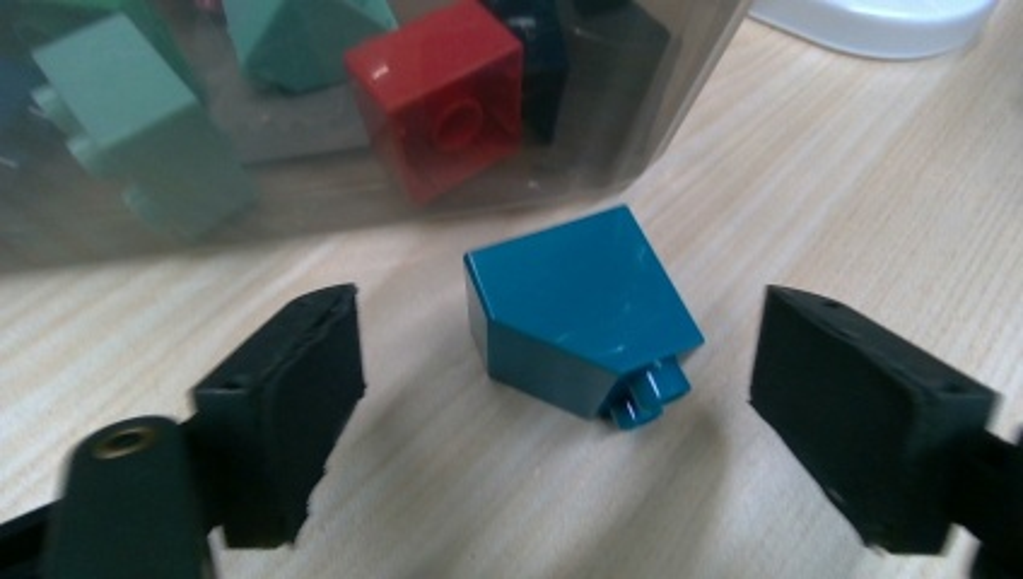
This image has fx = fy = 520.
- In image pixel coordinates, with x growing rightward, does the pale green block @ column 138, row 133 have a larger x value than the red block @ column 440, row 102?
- no
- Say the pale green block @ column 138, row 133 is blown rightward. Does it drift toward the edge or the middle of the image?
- the middle
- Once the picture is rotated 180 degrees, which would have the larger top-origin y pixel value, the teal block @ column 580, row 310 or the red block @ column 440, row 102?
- the red block
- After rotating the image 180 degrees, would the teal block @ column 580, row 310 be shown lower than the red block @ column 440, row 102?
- no
